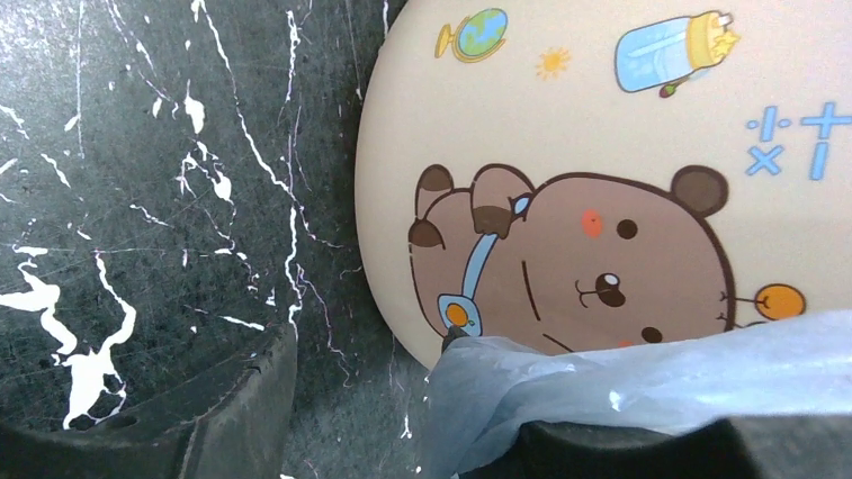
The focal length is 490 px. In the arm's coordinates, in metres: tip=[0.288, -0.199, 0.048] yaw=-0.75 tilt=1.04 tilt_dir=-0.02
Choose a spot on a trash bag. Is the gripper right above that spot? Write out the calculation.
Trash bag: pixel (776, 368)
Spot straight below the gripper: (284, 307)
Error right in the picture ≈ -0.009 m (measured parallel to the ground, though from here the point appears right of the landing spot)
Error up in the picture ≈ 0.019 m (measured parallel to the ground, though from here the point appears below the landing spot)
Picture right, in the arm's axes = (cos(yaw), sin(yaw)) = (cos(-0.75), sin(-0.75)) = (0.732, -0.682)
Picture up, in the arm's axes = (-sin(yaw), cos(yaw)) = (0.682, 0.732)
Move = error right × picture right + error up × picture up = -0.009 × (0.732, -0.682) + 0.019 × (0.682, 0.732) = (0.006, 0.020) m
Goal = tip + move = (0.288, -0.199) + (0.006, 0.020) = (0.294, -0.179) m
Distance to move = √(0.006² + 0.020²) = 0.021 m
Lined up (within 0.02 m)? 0.021 ≥ 0.02, so no
